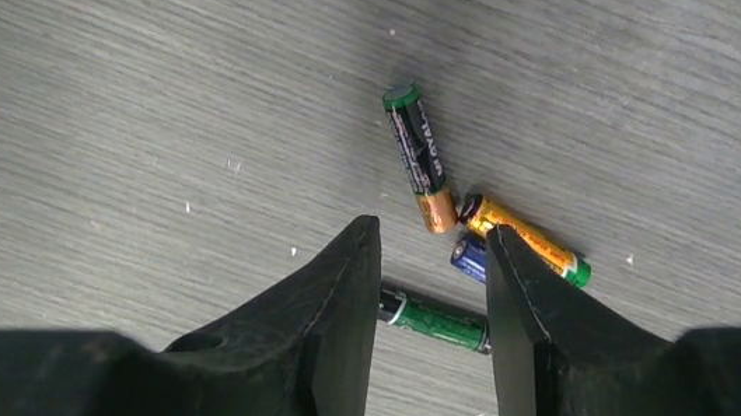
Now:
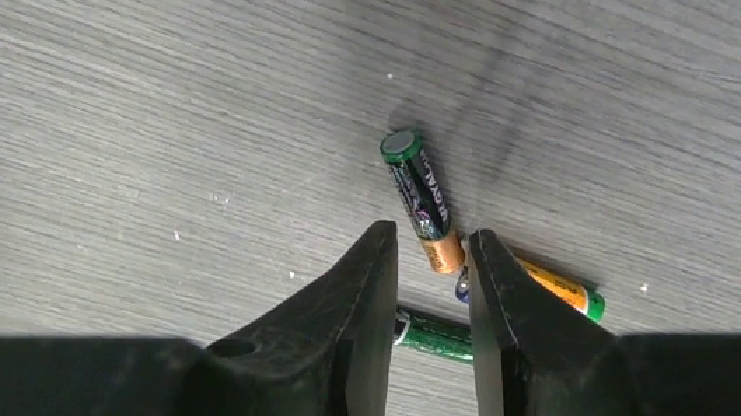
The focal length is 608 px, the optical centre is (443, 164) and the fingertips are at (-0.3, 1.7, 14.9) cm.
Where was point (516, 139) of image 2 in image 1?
[503, 95]
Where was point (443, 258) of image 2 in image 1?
[437, 215]
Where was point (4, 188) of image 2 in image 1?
[33, 157]
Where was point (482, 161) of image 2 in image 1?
[474, 119]
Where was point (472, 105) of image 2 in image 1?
[464, 60]
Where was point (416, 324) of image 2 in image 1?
[412, 303]
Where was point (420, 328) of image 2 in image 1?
[416, 306]
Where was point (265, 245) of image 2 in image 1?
[270, 217]
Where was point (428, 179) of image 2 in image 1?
[424, 130]
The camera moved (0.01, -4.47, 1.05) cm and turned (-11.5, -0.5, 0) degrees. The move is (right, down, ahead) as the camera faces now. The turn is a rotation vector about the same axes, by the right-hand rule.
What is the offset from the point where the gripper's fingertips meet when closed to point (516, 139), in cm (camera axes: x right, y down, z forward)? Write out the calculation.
Match in image 1: (503, 95)
Lens distortion: small
With the camera's turn undone = (503, 95) rotated by (11.5, 0.5, 0) degrees = (511, -33)
Parallax in y = -33 - 139 = -172 px
Pixels from centre = -33 - 164 = -197 px
Depth = (focal length · move down - pixels from centre · move ahead) / parallax = (608 · (-4.47) - (-197) · 1.05) / (-172) = (-2717.76 - (-206.85)) / (-172) = -2510.91 / (-172) = 14.6 cm
Right of the camera = (x - centre x) · depth / focal length = (516 - 443) · 14.6 / 608 = 1.8 cm
Down from the camera = (y - centre y) · depth / focal length = (139 - 164) · 14.6 / 608 = -0.6 cm
From the fingertips = (right, down, depth) - fingertips = (1.8, -0.6, 14.6) - (-0.3, 1.7, 14.9) = (2.1, -2.3, -0.3) cm
Between the fingers? no
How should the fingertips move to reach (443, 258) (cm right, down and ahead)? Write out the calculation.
Match in image 1: (437, 215)
Lens distortion: small
With the camera's turn undone = (437, 215) rotated by (11.5, 0.5, 0) degrees = (442, 93)
Parallax in y = 93 - 258 = -165 px
Pixels from centre = 93 - 164 = -71 px
Depth = (focal length · move down - pixels from centre · move ahead) / parallax = (608 · (-4.47) - (-71) · 1.05) / (-165) = (-2717.76 - (-74.55)) / (-165) = -2643.21 / (-165) = 16.0 cm
Right of the camera = (x - centre x) · depth / focal length = (443 - 443) · 16.0 / 608 = 0.0 cm
Down from the camera = (y - centre y) · depth / focal length = (258 - 164) · 16.0 / 608 = 2.5 cm
From the fingertips = (right, down, depth) - fingertips = (0.0, 2.5, 16.0) - (-0.3, 1.7, 14.9) = (0.3, 0.8, 1.1) cm
Between the fingers? maybe
